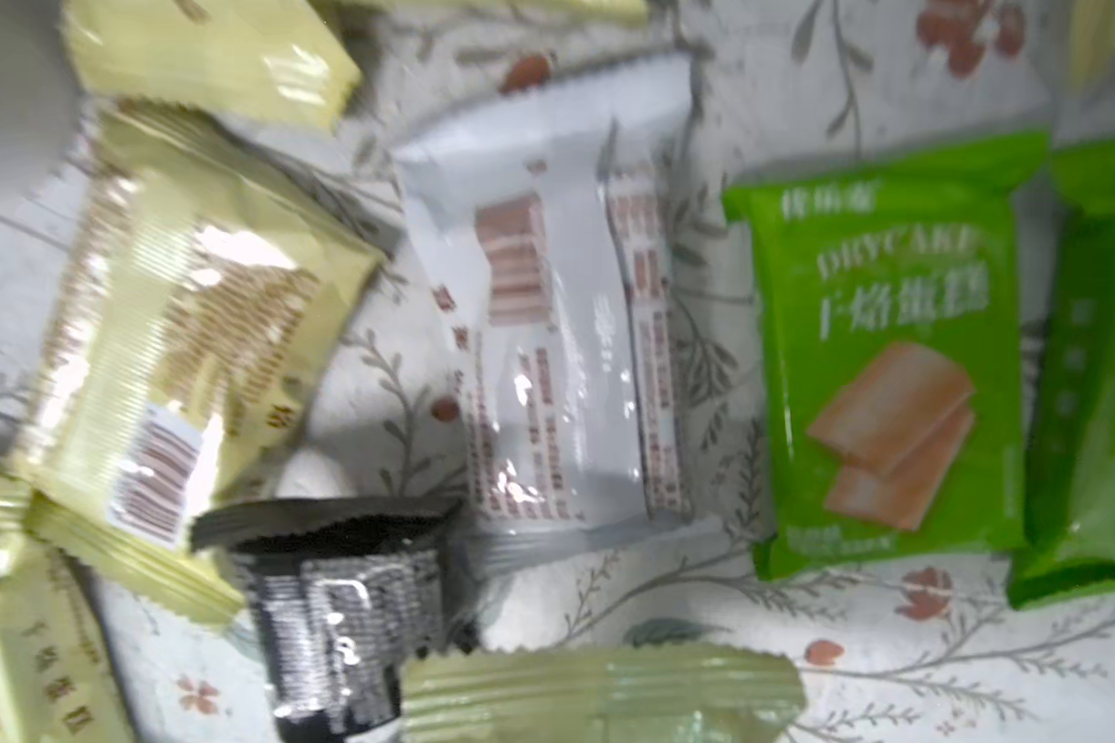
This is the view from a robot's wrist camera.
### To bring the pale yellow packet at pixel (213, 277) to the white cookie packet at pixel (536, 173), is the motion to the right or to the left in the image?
right

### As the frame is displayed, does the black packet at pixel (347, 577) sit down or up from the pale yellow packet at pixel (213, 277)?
down

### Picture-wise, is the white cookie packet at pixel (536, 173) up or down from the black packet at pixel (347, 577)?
up

